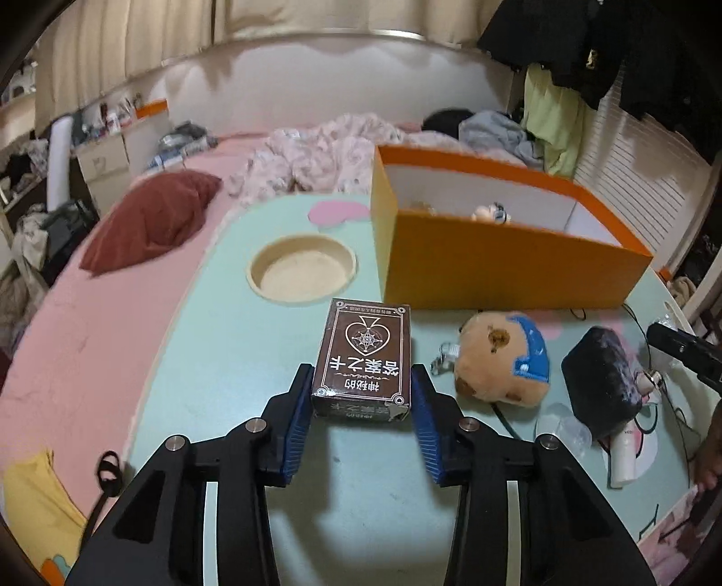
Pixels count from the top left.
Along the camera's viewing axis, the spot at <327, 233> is 22.5 cm out.
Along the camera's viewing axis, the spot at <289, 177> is 68.5 cm out.
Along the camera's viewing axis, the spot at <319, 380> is 10.8 cm out.
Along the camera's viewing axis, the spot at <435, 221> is 12.1 cm out.
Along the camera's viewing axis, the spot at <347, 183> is 51.4 cm out.
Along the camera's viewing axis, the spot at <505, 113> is 101.9 cm out.
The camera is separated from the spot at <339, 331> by 12.5 cm.
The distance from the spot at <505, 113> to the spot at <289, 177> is 116.8 cm.
